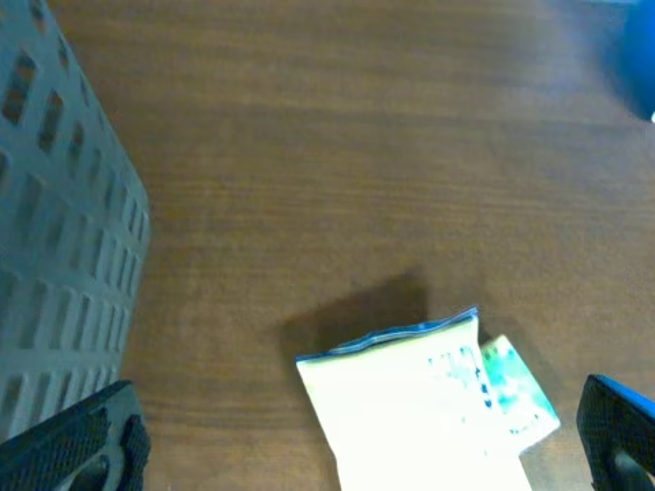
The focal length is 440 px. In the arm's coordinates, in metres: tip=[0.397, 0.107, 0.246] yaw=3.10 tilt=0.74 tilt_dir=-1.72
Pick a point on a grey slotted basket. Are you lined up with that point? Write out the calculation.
Grey slotted basket: at (38, 205)
Spot straight below the gripper: (330, 384)
Offset right in the image ≈ -0.131 m
Offset up in the image ≈ 0.075 m
Image right, in the arm's axes = (cos(yaw), sin(yaw)) = (cos(3.10), sin(3.10)) = (-0.999, 0.042)
Image up, in the arm's axes = (-sin(yaw), cos(yaw)) = (-0.042, -0.999)
Move = offset right * image right + offset up * image up = -0.131 * (-0.999, 0.042) + 0.075 * (-0.042, -0.999) = (0.128, -0.080) m
New position = tip + move = (0.397, 0.107) + (0.128, -0.080) = (0.525, 0.027) m
Distance to move = sqrt(0.128^2 + (-0.080)^2) = 0.151 m
Lined up (within 0.02 m)? 0.151 >= 0.02, so no
